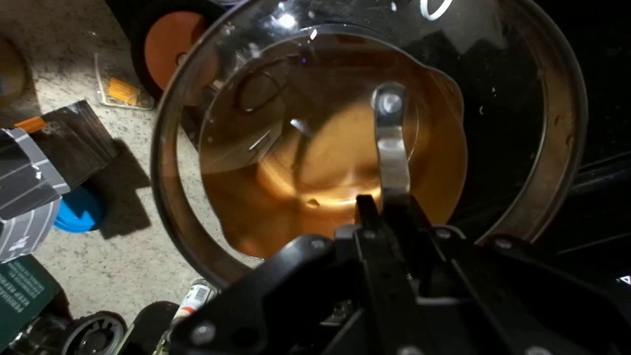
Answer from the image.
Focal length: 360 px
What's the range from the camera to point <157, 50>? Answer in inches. 9.5 in or so.
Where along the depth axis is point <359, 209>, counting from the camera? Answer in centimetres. Somewhere near 15.5 cm.
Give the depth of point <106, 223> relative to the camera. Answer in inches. That's 21.8 in.
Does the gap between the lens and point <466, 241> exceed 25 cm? No
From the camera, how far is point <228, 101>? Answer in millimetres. That's 194 mm.
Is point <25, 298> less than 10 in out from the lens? No
